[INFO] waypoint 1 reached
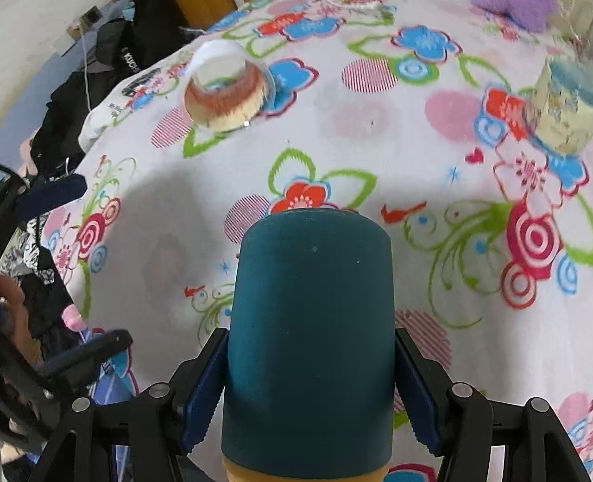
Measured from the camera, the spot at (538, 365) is 11.6 centimeters away.
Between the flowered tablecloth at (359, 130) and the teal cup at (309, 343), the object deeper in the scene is the flowered tablecloth.
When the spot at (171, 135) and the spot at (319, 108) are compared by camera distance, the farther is the spot at (171, 135).
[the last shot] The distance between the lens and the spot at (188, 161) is 23.7 centimeters.
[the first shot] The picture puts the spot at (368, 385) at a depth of 7.9 centimeters.
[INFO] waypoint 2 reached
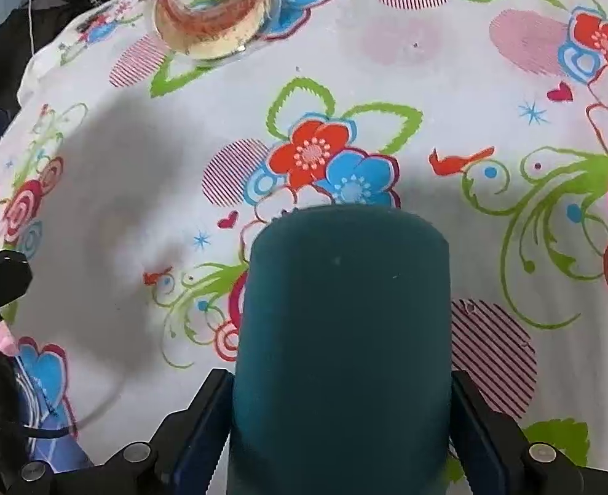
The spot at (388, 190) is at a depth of 15.8 centimeters.
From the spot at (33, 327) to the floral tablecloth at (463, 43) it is 30.3 centimeters.
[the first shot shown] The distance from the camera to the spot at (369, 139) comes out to 19.9 centimeters.
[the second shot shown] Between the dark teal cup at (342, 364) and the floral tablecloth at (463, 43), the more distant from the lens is the floral tablecloth.
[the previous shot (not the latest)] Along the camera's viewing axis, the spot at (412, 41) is 23.5 centimeters out.
